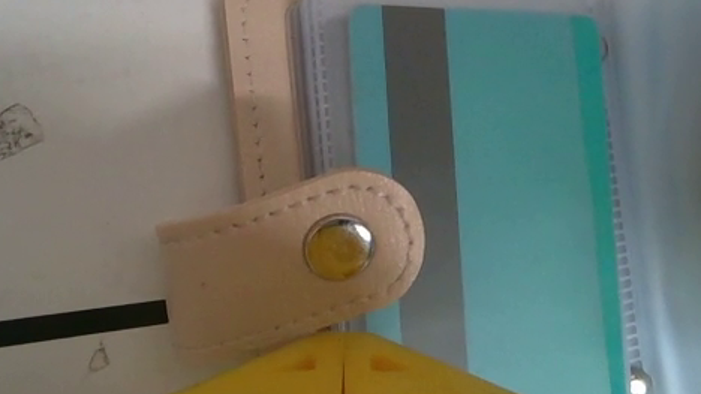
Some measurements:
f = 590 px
Question: How much must you move, and which ways, to put your fingers on the teal credit card?
a) 25 mm to the right / 29 mm down / 32 mm forward b) 25 mm to the right / 29 mm up / 32 mm forward c) 25 mm to the left / 29 mm up / 32 mm forward d) 25 mm to the left / 29 mm down / 32 mm forward
Answer: b

